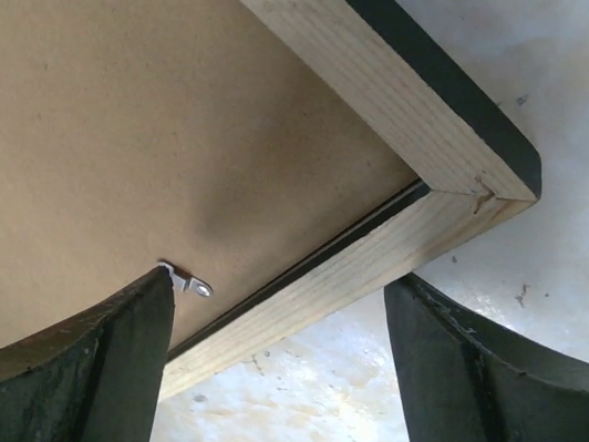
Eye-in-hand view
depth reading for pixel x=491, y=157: 0.098 m.
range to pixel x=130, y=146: 0.152 m.
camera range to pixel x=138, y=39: 0.128 m.
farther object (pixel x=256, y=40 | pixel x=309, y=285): Pixel x=309, y=285.
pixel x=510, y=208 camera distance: 0.103 m.
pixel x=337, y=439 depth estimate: 0.226 m.
